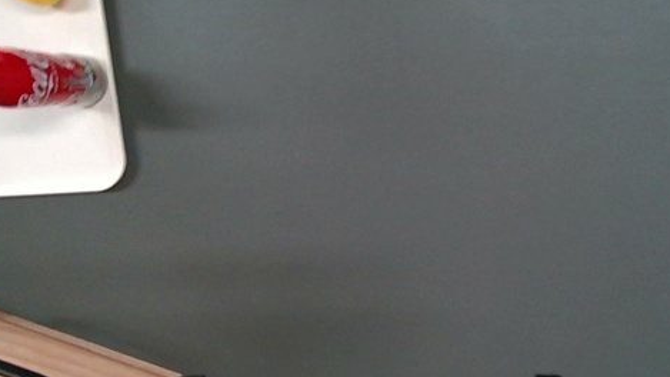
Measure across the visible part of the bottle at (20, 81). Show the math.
Physical span ≈ 4.6 cm
Edges: (20, 50), (20, 106)
Span in pixels = 106 - 50 = 56 px
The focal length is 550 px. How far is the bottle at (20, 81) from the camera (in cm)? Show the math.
Depth = focal length * physical span / span in pixels = 550 * 4.6 / 56 = 45.2 cm
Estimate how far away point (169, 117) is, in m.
0.576
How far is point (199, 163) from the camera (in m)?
0.583
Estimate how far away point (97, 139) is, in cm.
58.2
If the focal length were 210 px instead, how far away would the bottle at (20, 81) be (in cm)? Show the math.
Depth = focal length * physical span / span in pixels = 210 * 4.6 / 56 = 17.2 cm
